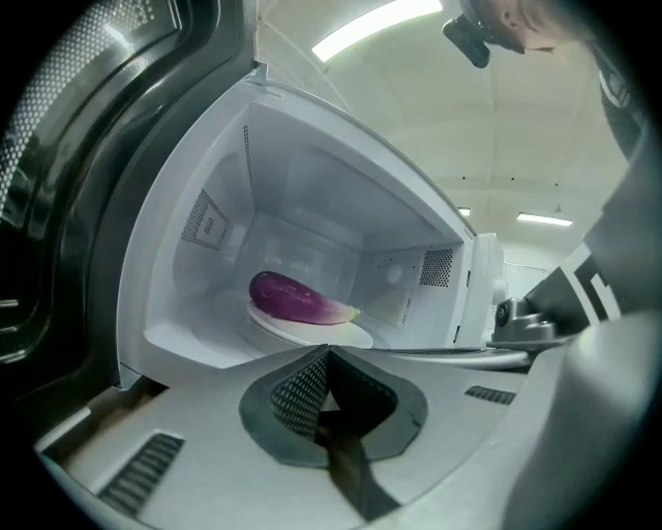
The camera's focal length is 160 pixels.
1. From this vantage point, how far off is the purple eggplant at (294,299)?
Roughly 15.9 centimetres.
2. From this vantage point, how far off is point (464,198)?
Roughly 260.8 centimetres.
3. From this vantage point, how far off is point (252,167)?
Roughly 15.4 centimetres.
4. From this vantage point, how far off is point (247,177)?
Roughly 16.7 centimetres.
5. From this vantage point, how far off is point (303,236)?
Roughly 34.4 centimetres.
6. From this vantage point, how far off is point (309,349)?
Roughly 9.5 centimetres.
